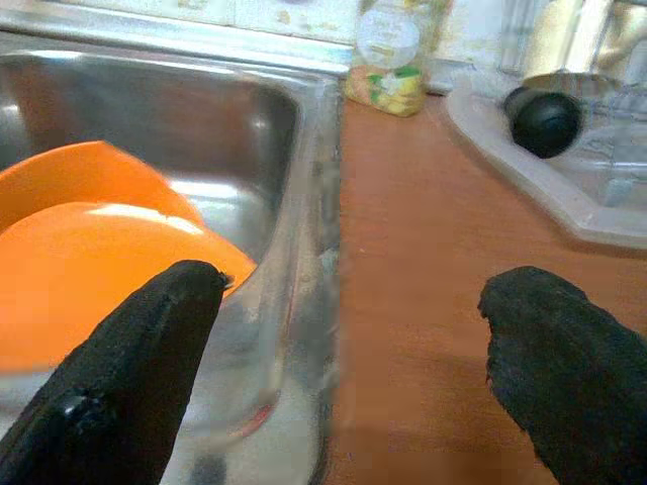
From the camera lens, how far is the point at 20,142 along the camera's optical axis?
0.435m

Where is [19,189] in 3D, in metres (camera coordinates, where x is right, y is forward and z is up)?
(-0.265, 0.357, 0.045)

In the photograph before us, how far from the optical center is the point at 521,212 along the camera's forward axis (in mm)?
269

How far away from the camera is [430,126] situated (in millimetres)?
381

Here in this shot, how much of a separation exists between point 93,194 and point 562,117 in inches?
15.70

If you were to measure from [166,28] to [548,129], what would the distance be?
42.3 centimetres

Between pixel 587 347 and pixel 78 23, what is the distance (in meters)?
0.577

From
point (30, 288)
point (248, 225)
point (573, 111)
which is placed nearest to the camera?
point (573, 111)

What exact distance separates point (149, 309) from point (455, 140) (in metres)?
0.337

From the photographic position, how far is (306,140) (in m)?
0.312

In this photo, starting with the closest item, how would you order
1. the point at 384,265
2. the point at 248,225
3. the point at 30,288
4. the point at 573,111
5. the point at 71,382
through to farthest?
the point at 71,382 < the point at 384,265 < the point at 573,111 < the point at 30,288 < the point at 248,225

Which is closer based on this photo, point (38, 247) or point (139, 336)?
point (139, 336)

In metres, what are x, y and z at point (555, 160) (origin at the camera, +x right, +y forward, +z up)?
(0.168, 0.288, 0.057)

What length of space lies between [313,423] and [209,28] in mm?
475

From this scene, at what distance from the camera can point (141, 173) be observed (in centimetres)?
39.6

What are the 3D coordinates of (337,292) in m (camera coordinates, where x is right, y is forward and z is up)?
(0.007, 0.185, -0.024)

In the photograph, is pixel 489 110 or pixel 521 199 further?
pixel 489 110

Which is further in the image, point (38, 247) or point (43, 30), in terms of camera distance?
point (43, 30)

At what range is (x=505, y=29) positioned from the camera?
45.4 cm

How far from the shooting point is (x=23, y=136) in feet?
1.425

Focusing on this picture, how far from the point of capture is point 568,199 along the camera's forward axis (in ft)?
0.807

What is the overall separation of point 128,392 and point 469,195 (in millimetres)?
261

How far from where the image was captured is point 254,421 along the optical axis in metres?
0.129
